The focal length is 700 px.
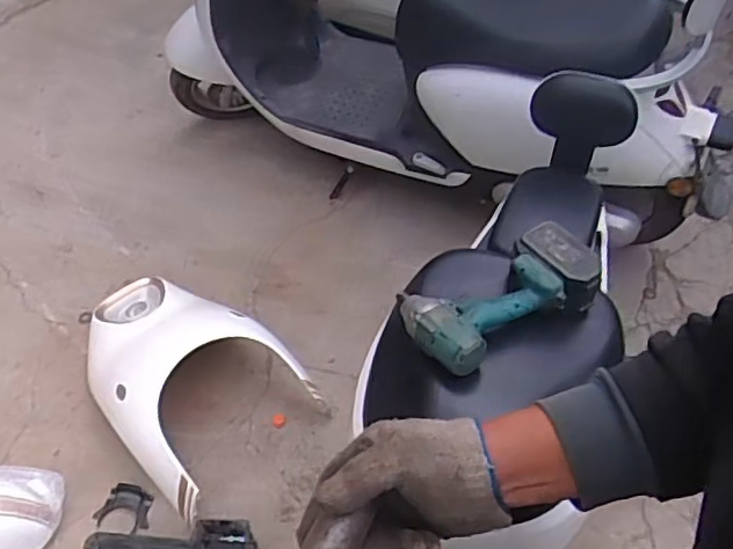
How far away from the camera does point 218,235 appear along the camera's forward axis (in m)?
2.118

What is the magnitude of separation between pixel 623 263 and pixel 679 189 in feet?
1.503

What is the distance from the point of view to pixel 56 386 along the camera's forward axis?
1735mm

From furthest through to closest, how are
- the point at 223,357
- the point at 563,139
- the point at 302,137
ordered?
the point at 302,137 → the point at 223,357 → the point at 563,139

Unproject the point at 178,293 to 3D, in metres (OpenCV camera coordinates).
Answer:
(-0.459, 0.047, 1.695)

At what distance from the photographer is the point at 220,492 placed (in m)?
1.499

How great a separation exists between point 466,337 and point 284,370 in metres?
0.908

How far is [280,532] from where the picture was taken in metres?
1.467

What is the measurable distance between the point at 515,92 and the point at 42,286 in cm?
140.2

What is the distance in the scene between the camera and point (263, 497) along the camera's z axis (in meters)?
1.517

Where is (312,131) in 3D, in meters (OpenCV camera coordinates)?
(-0.159, -0.422, 2.052)

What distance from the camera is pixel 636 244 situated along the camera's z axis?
212.1 cm

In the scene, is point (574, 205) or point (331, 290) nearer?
point (574, 205)

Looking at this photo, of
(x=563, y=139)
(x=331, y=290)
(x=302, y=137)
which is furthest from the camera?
(x=302, y=137)

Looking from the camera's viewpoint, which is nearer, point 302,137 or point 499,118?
point 499,118

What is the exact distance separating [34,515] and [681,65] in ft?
5.488

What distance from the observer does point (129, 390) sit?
150.8 cm

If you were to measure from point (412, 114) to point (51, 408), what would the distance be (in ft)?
3.818

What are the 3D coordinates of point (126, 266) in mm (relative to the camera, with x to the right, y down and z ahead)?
(-667, -21, 1941)

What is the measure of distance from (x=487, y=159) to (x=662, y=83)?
1.429ft

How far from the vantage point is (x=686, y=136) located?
1.722 meters

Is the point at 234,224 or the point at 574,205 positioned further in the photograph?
the point at 234,224

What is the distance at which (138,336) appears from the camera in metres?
1.559
